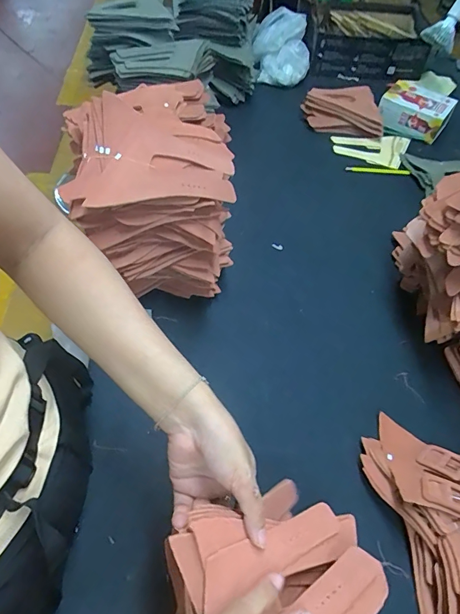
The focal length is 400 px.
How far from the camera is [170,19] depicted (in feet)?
3.018

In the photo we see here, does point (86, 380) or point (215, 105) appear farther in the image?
point (215, 105)

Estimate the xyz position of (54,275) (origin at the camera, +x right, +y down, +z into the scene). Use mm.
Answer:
(-150, -27, 344)

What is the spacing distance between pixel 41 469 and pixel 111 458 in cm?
18.7

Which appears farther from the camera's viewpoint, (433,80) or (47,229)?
(433,80)

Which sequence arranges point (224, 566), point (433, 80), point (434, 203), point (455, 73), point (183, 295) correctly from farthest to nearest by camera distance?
1. point (455, 73)
2. point (433, 80)
3. point (183, 295)
4. point (434, 203)
5. point (224, 566)

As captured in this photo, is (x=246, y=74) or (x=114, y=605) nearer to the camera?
(x=114, y=605)

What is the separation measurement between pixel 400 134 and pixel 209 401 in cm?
93.8

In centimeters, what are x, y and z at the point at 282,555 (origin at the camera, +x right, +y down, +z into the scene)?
(4.5, 21.3, 34.8)

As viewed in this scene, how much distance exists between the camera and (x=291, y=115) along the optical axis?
1034 mm

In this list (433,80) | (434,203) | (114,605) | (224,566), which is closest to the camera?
(224,566)

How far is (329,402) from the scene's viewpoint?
0.573m

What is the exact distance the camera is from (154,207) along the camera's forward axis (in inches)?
21.31

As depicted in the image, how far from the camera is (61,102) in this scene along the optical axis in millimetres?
2502

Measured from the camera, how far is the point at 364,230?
860 millimetres

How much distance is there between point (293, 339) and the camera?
639mm

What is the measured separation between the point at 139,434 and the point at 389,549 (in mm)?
339

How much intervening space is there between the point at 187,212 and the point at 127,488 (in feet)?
1.193

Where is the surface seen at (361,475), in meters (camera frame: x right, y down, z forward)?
(0.168, 0.214, 0.515)

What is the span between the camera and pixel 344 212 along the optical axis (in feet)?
3.001

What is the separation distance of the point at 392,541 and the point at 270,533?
0.729 feet

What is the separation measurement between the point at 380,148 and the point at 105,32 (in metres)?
0.695

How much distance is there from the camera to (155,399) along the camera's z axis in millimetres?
349
